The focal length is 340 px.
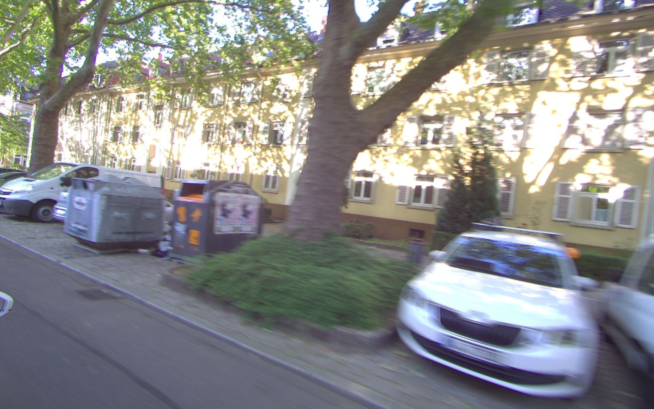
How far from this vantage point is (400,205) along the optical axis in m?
17.7

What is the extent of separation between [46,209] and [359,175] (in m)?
16.5

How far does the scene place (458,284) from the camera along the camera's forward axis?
3689 millimetres

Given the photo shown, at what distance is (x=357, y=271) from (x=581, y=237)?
12938 millimetres

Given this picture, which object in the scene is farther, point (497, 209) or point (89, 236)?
point (497, 209)

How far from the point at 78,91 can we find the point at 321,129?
39.1 ft

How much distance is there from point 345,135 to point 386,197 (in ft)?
40.1

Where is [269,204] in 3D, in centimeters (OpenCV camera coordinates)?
(-388, -56, 2224)

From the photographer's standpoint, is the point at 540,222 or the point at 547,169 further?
the point at 547,169

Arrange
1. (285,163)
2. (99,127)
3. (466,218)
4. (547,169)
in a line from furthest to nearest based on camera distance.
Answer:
(99,127), (285,163), (547,169), (466,218)

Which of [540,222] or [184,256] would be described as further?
[540,222]

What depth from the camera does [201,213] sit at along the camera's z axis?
6739 mm

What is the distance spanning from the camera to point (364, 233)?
1591 cm

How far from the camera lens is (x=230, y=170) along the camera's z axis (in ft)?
80.3

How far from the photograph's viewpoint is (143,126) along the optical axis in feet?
100

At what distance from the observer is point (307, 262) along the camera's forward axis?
5.32 metres

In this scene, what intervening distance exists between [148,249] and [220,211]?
97.8 inches

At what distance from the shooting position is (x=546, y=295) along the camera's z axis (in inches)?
135

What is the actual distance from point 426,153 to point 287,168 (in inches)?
351

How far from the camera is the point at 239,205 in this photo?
24.2 feet

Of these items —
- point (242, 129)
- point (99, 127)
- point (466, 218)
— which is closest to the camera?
point (466, 218)

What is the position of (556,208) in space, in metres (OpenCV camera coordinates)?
(9.57, -0.21, 14.08)

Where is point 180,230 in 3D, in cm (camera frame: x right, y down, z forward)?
(-314, 36, 715)
